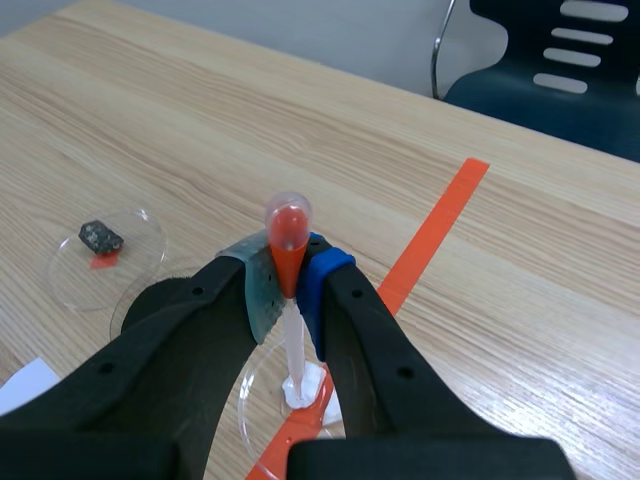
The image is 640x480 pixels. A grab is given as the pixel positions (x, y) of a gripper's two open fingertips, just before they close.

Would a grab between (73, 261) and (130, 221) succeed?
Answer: Yes

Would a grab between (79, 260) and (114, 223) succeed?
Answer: Yes

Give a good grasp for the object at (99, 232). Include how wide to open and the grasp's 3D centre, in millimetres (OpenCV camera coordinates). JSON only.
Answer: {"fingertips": [[84, 264], [124, 226]], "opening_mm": 42, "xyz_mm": [-175, 5, 307]}

